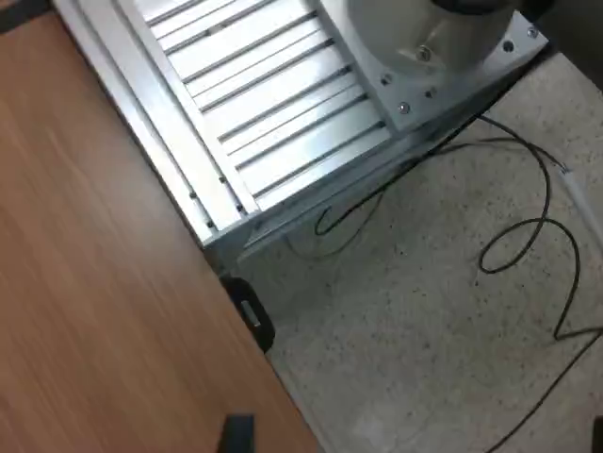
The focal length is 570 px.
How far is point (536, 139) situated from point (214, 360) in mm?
1150

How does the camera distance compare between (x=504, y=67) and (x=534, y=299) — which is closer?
(x=504, y=67)

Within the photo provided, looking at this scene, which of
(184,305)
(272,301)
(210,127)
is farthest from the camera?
(272,301)

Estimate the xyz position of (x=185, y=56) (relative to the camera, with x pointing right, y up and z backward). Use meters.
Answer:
(-0.103, 0.154, -0.519)

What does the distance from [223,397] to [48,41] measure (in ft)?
1.233

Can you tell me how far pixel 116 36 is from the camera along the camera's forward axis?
1.662ft

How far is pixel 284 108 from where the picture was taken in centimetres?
53.2

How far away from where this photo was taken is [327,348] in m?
1.290

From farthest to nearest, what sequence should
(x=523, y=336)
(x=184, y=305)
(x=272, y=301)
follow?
(x=523, y=336)
(x=272, y=301)
(x=184, y=305)

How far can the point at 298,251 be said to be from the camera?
129.9cm

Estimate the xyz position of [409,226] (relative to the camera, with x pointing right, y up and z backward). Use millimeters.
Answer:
(255, 5, -1348)

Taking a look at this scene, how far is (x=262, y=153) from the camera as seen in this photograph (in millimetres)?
522

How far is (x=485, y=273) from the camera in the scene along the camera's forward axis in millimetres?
1364

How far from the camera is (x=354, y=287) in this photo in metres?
1.312

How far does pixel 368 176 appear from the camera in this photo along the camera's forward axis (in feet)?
3.910

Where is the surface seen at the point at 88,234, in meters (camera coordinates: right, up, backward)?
(-0.198, -0.006, -0.540)

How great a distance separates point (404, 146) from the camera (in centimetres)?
120.3

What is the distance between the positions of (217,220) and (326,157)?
0.118 metres

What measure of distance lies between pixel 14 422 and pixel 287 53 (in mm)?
411

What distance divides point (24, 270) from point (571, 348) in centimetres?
125.2

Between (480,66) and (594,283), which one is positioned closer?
(480,66)

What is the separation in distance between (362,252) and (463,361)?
0.343 m

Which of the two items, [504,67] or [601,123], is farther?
[601,123]
